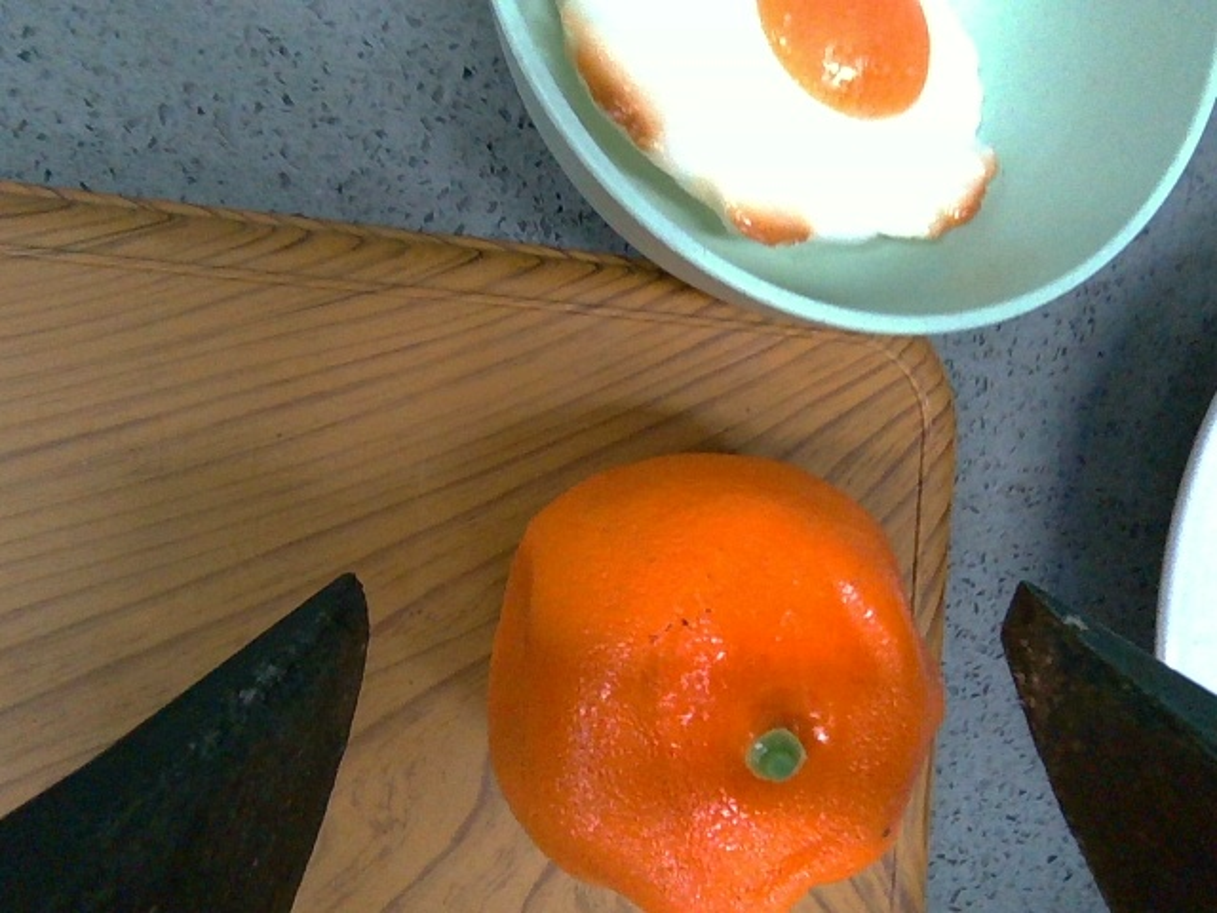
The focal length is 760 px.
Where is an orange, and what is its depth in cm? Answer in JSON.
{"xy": [715, 685], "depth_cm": 9.7}
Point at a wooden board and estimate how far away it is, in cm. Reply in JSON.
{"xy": [255, 407], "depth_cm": 13.6}
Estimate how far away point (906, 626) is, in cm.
10.6
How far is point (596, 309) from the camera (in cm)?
15.1
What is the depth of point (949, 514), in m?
0.173
